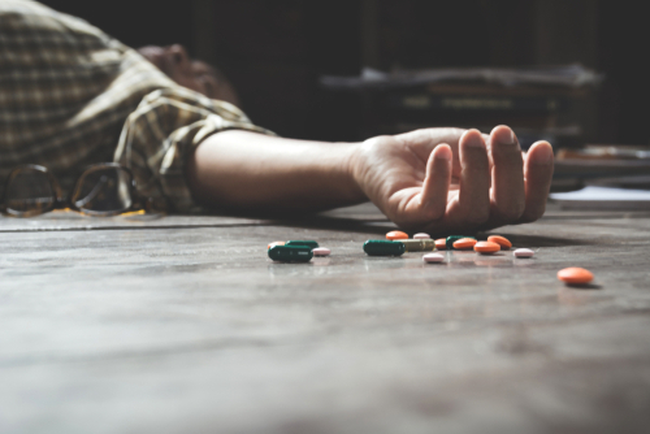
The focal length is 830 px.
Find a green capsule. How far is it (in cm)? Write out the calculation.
Pixel: (290, 254)
Edges: (269, 252), (312, 255)
Size in pixels = √((312 - 269)² + (255 - 252)²) = 43 px
True size ≈ 2.0 cm
Distance = focal length · true size / size in pixels = 830 · 2.0 / 43 = 38.6 cm
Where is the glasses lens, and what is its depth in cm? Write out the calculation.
Pixel: (103, 191)
Edges: (72, 198), (130, 185)
Size in pixels = √((130 - 72)² + (198 - 185)²) = 59 px
True size ≈ 4.7 cm
Distance = focal length · true size / size in pixels = 830 · 4.7 / 59 = 66.1 cm
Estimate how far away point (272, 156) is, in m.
0.610
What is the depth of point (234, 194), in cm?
63.8
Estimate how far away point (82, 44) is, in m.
0.810
